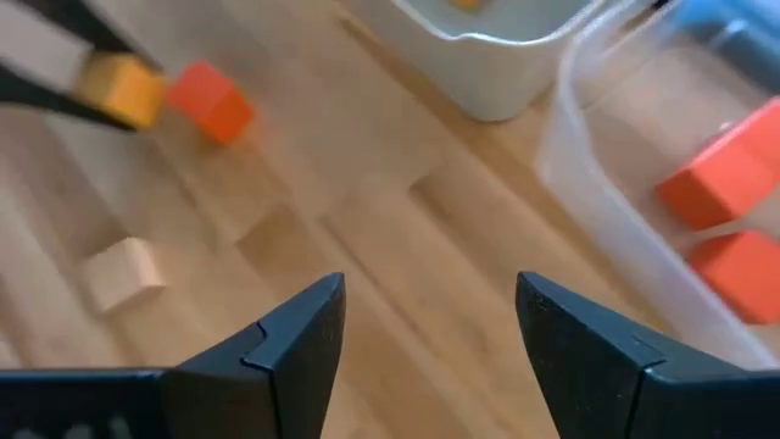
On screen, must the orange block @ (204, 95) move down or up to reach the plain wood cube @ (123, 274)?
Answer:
down
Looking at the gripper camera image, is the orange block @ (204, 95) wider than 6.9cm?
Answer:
no
